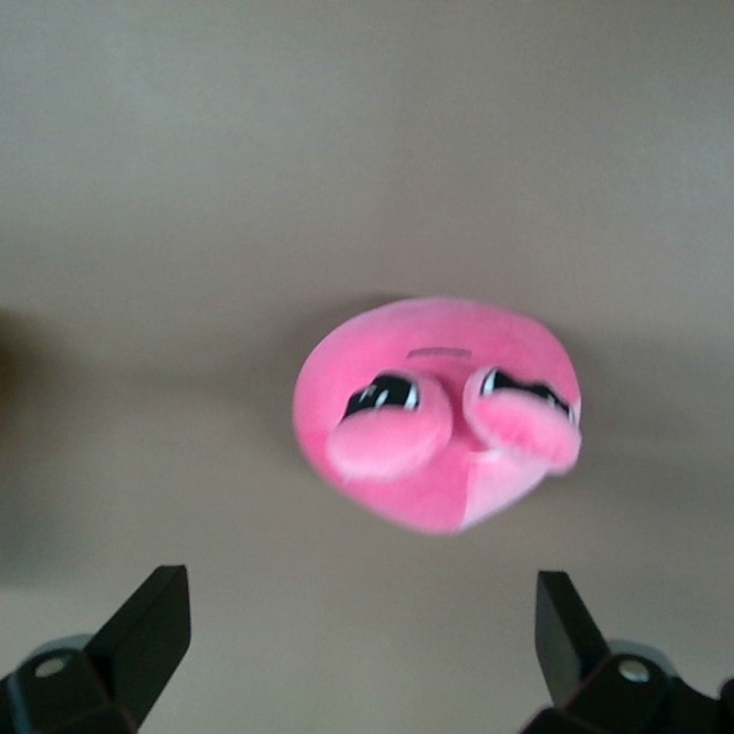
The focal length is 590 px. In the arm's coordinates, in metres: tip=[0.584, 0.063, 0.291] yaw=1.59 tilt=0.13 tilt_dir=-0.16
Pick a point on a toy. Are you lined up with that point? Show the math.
Toy: pixel (436, 412)
Spot straight below the gripper: (385, 452)
Error right in the picture ≈ 0.022 m
Error up in the picture ≈ 0.014 m
Picture right, in the arm's axes = (cos(yaw), sin(yaw)) = (cos(1.59), sin(1.59)) = (-0.019, 1.000)
Picture up, in the arm's axes = (-sin(yaw), cos(yaw)) = (-1.000, -0.019)
Move = error right · picture right + error up · picture up = 0.022 · (-0.019, 1.000) + 0.014 · (-1.000, -0.019) = (-0.014, 0.022) m
Target = tip + move = (0.584, 0.063) + (-0.014, 0.022) = (0.570, 0.085) m
Distance to move = √((-0.014)² + 0.022²) = 0.026 m
Lined up (within 0.02 m)? 0.026 ≥ 0.02, so no
